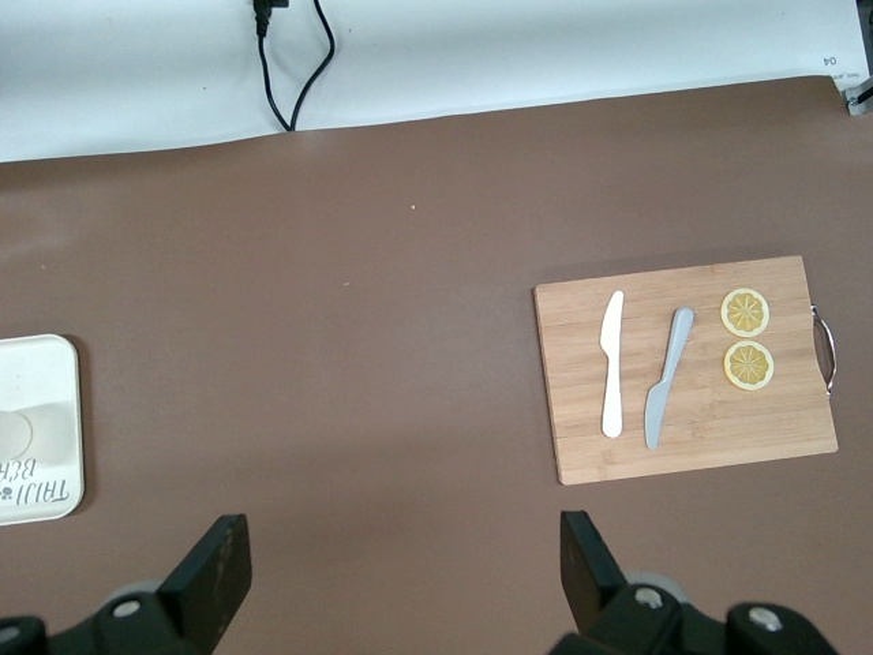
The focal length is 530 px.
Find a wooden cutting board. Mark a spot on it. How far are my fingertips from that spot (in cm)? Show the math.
Where the fingertips would meet: pixel (404, 521), depth ≈ 16.4 cm
Wooden cutting board: pixel (719, 423), depth ≈ 61.6 cm
Ahead = object depth − fingertip depth = 61.6 − 16.4 = 45.2 cm
Right of the fingertips ≈ 34.0 cm
Down from the fingertips ≈ 5.1 cm
Straight-line distance = √(ahead² + right² + down²) = √(45.2² + 34.0² + 5.1²) = 56.8 cm
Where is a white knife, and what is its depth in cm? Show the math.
Position in the image: (610, 330)
Edges: (610, 437), (612, 296)
Size in the image = √((612 − 610)² + (437 − 296)²) = 141 px
Physical size ≈ 16.6 cm
Depth = focal length × physical size / size in the image = 530 × 16.6 / 141 = 62.4 cm
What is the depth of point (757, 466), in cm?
62.3
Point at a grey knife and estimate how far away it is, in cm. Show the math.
Position in the image: (684, 319)
Edges: (646, 443), (685, 307)
Size in the image = √((685 − 646)² + (443 − 307)²) = 141 px
Physical size ≈ 16.8 cm
Depth = focal length × physical size / size in the image = 530 × 16.8 / 141 = 63.1 cm
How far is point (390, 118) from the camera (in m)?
0.68
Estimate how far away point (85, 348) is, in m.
0.65
